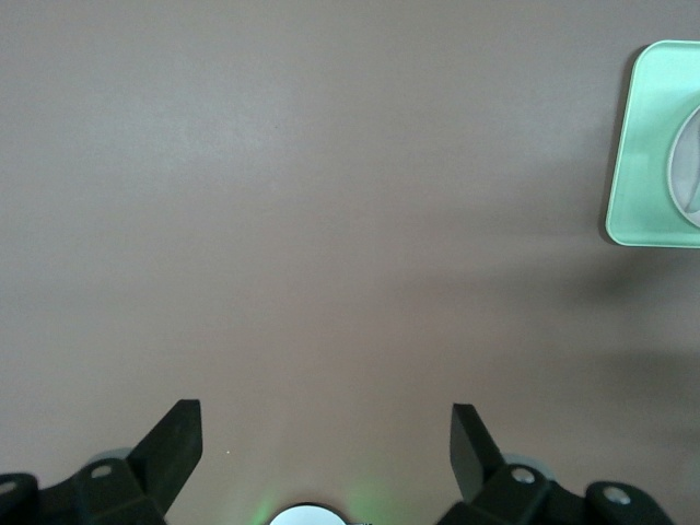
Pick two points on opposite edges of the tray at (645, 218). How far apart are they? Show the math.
True span ≈ 26.4 cm
Edge pixels: (652, 45), (652, 245)
Span in the image = 245 - 45 = 200 px
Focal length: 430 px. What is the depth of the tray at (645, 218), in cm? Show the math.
Distance from the camera = focal length × true span / span in the image = 430 × 26.4 / 200 = 56.8 cm
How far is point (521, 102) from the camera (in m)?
0.562
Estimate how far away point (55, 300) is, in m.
0.625
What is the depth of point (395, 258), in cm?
60.9
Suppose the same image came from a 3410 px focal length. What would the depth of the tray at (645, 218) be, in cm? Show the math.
Distance from the camera = focal length × true span / span in the image = 3410 × 26.4 / 200 = 450.1 cm
